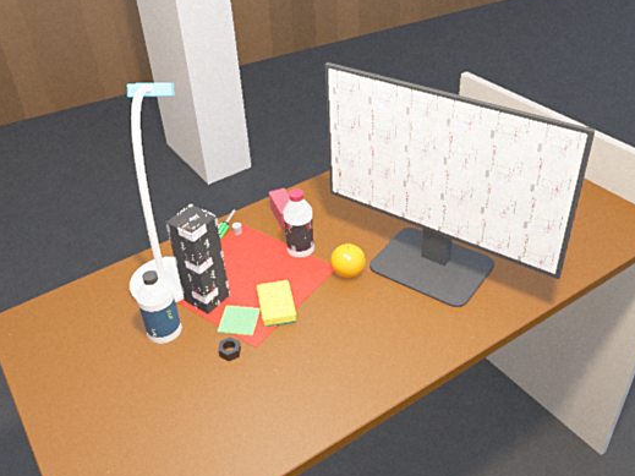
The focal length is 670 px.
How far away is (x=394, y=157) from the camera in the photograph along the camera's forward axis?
1315mm

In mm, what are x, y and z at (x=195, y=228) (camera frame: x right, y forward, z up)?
(-227, 1223, 18)

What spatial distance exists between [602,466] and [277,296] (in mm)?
1234

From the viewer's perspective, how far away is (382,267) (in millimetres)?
1419

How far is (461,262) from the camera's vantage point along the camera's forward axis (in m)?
1.421

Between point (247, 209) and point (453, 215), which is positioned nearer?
point (453, 215)

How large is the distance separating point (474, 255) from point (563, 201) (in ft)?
1.032

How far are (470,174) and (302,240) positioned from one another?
1.285 feet

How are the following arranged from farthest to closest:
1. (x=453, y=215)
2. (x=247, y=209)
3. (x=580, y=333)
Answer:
1. (x=580, y=333)
2. (x=247, y=209)
3. (x=453, y=215)

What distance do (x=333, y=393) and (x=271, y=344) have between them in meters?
0.164

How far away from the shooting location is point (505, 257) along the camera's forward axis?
129.2cm

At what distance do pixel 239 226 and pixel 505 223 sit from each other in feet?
1.951

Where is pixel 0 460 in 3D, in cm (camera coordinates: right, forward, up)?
(-99.7, 206.4, -70.2)

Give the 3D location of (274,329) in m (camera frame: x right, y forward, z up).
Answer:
(-0.084, 1.308, -0.179)

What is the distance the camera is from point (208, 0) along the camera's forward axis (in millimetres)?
2693

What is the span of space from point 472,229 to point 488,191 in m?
0.100

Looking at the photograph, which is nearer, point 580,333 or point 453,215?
point 453,215

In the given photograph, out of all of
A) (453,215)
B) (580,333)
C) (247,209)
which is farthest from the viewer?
(580,333)

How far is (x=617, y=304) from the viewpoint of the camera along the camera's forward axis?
68.16 inches

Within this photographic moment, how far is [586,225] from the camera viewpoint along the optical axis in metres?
1.511

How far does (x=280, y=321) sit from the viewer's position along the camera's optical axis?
4.284 feet

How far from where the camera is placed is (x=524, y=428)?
2099 mm
